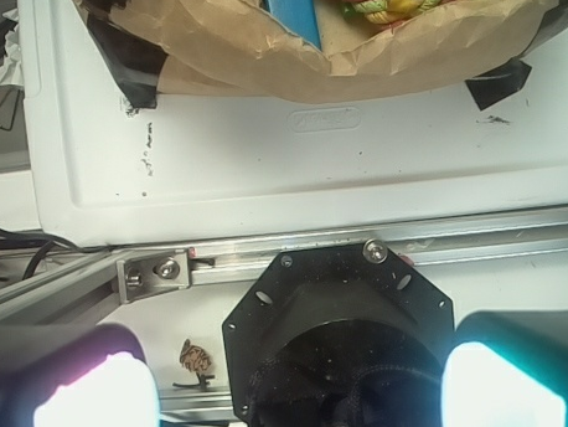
From where this photo was taken, how far away is the metal rail at (241, 261), in centimetres? Reply in plain English.
Answer:
Estimated at 27.4 cm.
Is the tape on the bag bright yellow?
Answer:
No, it's black.
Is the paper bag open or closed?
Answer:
The paper bag is open, with things visible inside.
How far into the scene is the spot at (476, 147), counting from the camera, in centimetres? Reply in plain English.
Answer:
It's 26.1 cm away.
Is the white tray at (341, 170) more than 10 cm from where the picture was taken? True or false?
Answer:
true
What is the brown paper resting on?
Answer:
It is on a white plastic surface with a raised rim.
